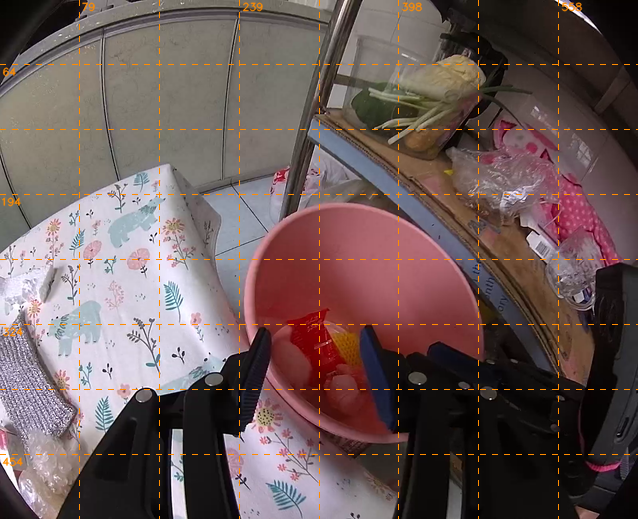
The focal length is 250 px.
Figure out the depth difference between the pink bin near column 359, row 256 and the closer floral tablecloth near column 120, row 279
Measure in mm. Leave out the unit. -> 149
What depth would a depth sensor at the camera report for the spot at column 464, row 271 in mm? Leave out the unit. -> 280
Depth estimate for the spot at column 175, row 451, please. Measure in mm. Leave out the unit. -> 102
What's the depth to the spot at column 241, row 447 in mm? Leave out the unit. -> 115
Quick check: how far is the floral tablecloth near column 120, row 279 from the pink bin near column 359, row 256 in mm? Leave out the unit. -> 262
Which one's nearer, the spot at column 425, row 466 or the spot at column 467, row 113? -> spot at column 425, row 466
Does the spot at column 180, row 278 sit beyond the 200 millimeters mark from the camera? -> no
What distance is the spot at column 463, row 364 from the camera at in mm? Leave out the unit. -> 140
